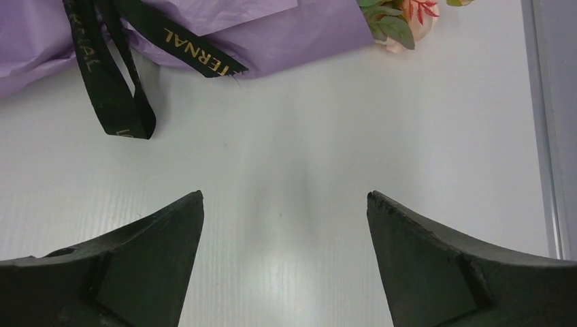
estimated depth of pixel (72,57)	19.7 centimeters.
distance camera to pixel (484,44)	31.2 centimeters.
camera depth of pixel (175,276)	11.2 centimeters.
